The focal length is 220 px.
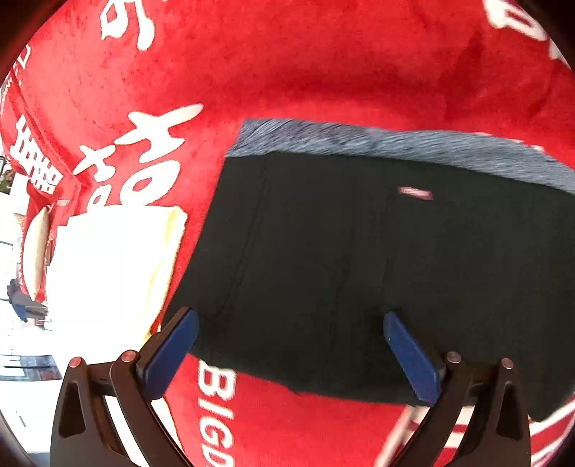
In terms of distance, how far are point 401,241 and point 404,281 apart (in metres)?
0.022

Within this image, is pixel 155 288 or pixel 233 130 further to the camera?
pixel 233 130

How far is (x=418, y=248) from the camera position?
10.6 centimetres

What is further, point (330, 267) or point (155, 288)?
point (155, 288)

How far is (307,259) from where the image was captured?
0.123m

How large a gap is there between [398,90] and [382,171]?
0.087 metres

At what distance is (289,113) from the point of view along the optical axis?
169 mm

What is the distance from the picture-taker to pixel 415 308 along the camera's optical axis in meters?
0.099

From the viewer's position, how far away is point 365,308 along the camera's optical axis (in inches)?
4.26

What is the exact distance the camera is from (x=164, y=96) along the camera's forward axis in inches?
6.45

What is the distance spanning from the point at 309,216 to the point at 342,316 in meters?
0.060

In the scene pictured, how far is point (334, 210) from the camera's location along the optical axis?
0.126 meters

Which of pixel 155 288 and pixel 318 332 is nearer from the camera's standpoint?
pixel 318 332

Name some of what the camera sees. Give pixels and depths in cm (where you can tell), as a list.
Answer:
- red plush cloth (288, 72): 13.8 cm
- grey-blue patterned band (395, 144)
- folded white garment (108, 269): 17.2 cm

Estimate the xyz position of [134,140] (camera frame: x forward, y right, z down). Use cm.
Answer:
(22.6, -21.5, -14.4)

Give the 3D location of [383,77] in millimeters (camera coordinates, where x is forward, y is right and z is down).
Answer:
(123, 73, -129)

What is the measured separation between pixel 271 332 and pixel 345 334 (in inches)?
1.58

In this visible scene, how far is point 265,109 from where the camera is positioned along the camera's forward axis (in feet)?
0.577
